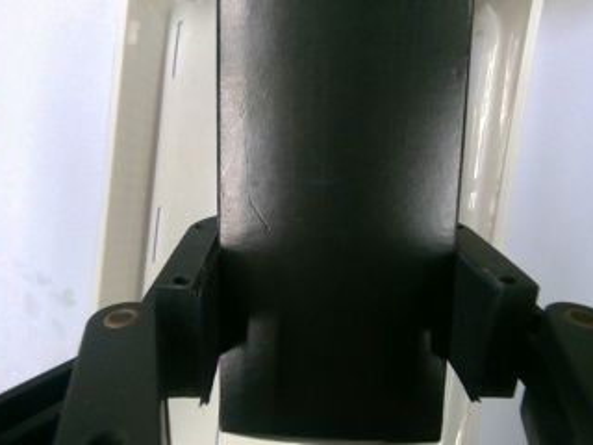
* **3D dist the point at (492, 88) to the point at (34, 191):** 29.3 centimeters
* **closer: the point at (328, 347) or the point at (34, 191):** The point at (328, 347)
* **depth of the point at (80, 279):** 26.4 centimeters
